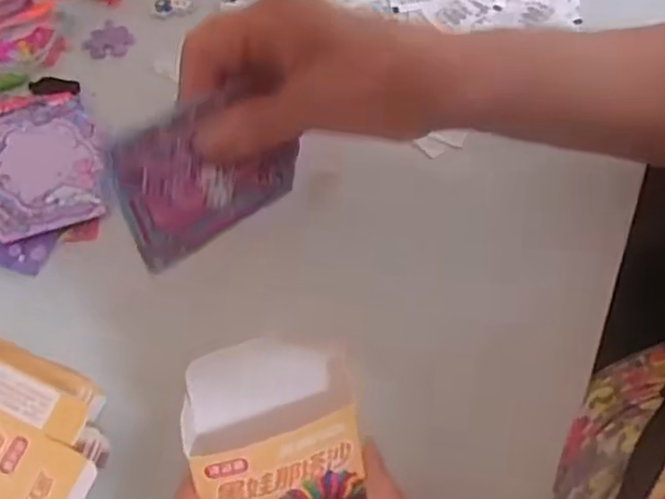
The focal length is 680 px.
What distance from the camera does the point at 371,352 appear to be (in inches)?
16.09

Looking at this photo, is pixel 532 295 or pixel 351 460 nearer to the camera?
pixel 351 460

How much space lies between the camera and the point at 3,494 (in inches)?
10.72

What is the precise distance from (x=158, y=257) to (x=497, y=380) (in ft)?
0.706

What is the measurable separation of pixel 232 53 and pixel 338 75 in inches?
1.86

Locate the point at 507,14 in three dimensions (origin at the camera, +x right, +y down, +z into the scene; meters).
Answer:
(0.111, -0.150, 0.440)

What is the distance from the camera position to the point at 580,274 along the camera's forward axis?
388mm

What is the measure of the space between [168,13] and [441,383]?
11.53 inches

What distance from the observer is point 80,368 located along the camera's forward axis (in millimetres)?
347

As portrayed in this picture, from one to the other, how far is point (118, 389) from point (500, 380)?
0.213 m

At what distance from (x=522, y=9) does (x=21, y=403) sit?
371 millimetres

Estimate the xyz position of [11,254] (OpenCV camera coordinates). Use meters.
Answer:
(-0.179, 0.003, 0.368)

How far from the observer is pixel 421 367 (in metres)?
0.405

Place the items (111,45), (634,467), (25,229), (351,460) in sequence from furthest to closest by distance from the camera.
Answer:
(111,45)
(25,229)
(634,467)
(351,460)

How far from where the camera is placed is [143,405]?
34.1 cm

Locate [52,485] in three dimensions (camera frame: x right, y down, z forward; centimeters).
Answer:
(-11.6, 9.8, 27.4)

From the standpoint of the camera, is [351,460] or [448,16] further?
[448,16]

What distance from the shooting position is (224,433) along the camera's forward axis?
0.857ft

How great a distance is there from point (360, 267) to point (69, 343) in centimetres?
17.1

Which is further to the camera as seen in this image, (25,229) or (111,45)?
(111,45)

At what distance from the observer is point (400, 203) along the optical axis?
1.312 feet

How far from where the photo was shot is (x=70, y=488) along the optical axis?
273mm

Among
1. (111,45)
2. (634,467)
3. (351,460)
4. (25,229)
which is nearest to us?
(351,460)
